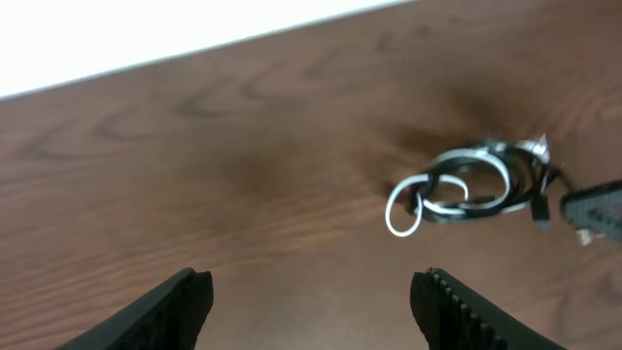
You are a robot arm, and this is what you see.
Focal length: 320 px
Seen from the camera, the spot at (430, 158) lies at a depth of 0.450 m.
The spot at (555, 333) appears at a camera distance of 0.367 m.
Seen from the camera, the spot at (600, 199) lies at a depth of 0.227 m.
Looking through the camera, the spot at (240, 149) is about 0.430 m away.
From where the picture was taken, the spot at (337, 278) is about 0.371 m away.
